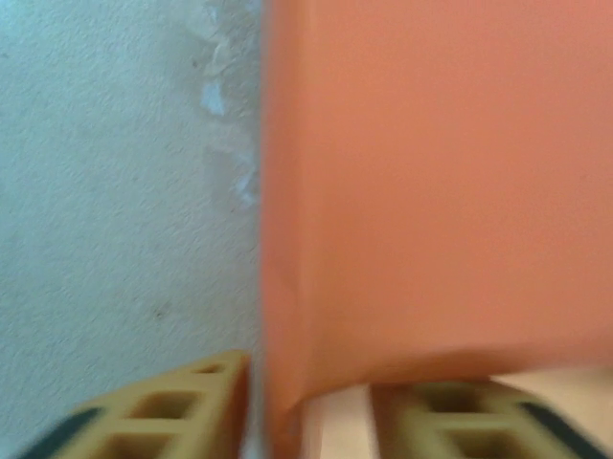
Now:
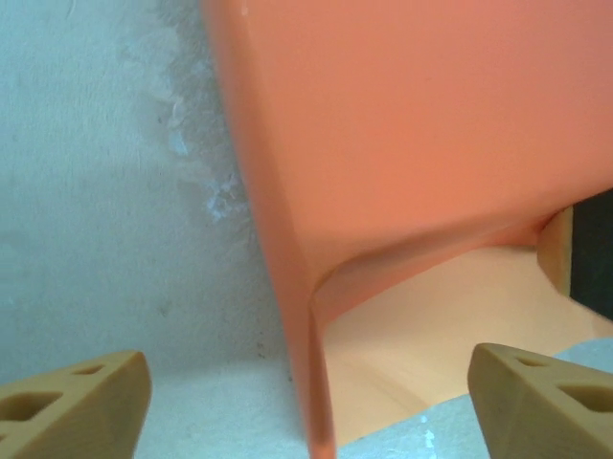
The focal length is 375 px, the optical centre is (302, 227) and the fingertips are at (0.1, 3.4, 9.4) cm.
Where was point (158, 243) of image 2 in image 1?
[166, 223]
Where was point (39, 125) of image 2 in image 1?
[40, 43]
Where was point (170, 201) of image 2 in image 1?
[190, 171]
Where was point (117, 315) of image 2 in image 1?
[98, 309]
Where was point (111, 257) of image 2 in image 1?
[103, 232]
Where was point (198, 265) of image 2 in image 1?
[214, 261]
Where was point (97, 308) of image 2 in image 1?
[74, 296]
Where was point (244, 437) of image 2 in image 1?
out of view
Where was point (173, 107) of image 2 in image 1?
[215, 50]
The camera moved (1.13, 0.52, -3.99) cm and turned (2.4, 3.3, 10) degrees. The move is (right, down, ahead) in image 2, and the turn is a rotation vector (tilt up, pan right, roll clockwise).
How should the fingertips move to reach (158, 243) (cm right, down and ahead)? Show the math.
Same point in image 1: (166, 223)
Lens distortion: small
Without the rotation = (166, 223) rotated by (-2.4, -3.3, -10) degrees = (144, 265)
Disparity in y = 265 − 243 = 22 px
Pixels from centre = 265 − 227 = 38 px
Depth = (focal length × move down − pixels from centre × move ahead) ÷ disparity = (375 × 0.52 − 38 × (-3.99)) ÷ 22 = (195 − (-151.62)) ÷ 22 = 346.62 ÷ 22 = 15.8 cm
Right of the camera = (x − centre x) × depth ÷ focal length = (158 − 302) × 15.8 ÷ 375 = -6.1 cm
Down from the camera = (y − centre y) × depth ÷ focal length = (243 − 227) × 15.8 ÷ 375 = 0.7 cm
From the fingertips = (right, down, depth) − fingertips = (-6.1, 0.7, 15.8) − (0.1, 3.4, 9.4) = (-6.2, -2.7, 6.4) cm
Is that point where the fingertips would close? no
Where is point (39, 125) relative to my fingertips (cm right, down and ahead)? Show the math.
Same point in image 1: (40, 43)
Lens distortion: small
Without the rotation = (40, 43) rotated by (-2.4, -3.3, -10) degrees = (-16, 105)
Disparity in x = -16 − 39 = -55 px
Pixels from centre = -16 − 302 = -318 px
Depth = (focal length × move right − pixels from centre × move ahead) ÷ disparity = (375 × 1.13 − (-318) × (-3.99)) ÷ (-55) = (423.75 − 1268.82) ÷ (-55) = -845.07 ÷ (-55) = 15.4 cm
Right of the camera ≈ -11.0 cm
Down from the camera ≈ -4.2 cm
From the fingertips = (right, down, depth) − fingertips = (-11.0, -4.2, 15.4) − (0.1, 3.4, 9.4) = (-11.1, -7.6, 6.0) cm
Is that point where the fingertips would close? no
